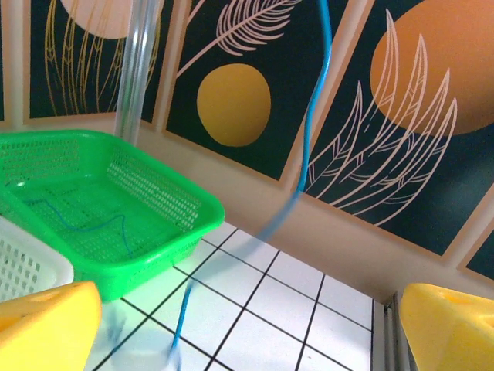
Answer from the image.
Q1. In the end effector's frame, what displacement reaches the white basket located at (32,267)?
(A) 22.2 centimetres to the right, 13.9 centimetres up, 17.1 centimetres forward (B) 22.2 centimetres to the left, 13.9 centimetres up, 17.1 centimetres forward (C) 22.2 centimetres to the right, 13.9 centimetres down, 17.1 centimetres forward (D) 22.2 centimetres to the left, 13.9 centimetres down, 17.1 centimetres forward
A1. D

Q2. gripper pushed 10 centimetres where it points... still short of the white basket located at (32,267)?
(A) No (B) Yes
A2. B

